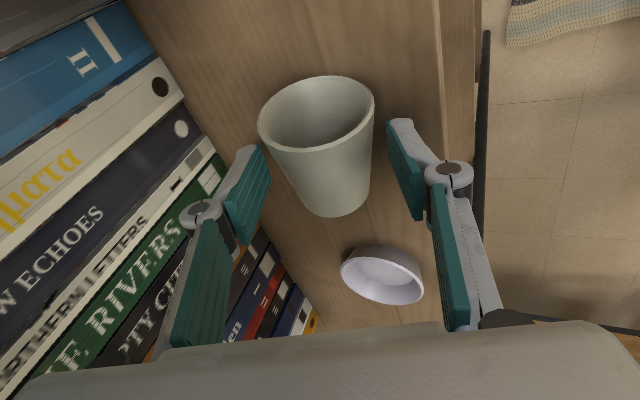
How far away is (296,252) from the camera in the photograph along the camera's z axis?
335mm

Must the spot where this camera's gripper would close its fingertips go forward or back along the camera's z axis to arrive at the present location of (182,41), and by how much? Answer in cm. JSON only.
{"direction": "forward", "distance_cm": 2.8}

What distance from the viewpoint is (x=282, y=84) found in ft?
0.650

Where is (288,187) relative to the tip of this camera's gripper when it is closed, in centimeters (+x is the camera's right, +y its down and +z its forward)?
(-2.8, 0.7, 9.4)

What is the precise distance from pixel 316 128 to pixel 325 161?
0.183ft

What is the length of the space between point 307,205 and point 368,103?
7.0cm

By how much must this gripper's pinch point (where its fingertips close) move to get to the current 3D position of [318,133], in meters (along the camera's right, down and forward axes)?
(-0.004, -0.024, 0.037)

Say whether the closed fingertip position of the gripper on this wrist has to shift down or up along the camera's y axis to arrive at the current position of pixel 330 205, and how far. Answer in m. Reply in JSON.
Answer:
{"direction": "down", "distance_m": 0.020}

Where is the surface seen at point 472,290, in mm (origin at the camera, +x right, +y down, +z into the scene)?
(35, 21, 77)

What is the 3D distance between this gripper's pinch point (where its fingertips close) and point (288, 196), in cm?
10.7

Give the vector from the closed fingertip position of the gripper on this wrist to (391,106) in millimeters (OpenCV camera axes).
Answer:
(36, -34, 13)

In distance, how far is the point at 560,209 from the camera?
1.279 metres

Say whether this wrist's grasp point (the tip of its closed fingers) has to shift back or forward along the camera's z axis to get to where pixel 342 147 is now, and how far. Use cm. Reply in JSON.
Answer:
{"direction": "back", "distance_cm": 1.9}

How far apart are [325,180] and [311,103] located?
0.053 m

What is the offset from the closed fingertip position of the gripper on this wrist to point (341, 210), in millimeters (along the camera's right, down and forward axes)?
(10, 23, 25)

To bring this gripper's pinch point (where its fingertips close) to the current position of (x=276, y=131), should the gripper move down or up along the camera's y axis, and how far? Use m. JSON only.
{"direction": "up", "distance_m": 0.021}

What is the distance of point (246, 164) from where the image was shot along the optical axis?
6.45 inches

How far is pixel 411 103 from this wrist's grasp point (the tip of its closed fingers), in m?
0.058

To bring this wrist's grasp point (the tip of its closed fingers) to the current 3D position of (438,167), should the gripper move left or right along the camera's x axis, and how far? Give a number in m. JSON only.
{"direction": "right", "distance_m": 0.040}

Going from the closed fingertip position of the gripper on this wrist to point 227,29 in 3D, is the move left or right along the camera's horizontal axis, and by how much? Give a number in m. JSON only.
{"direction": "left", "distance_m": 0.053}
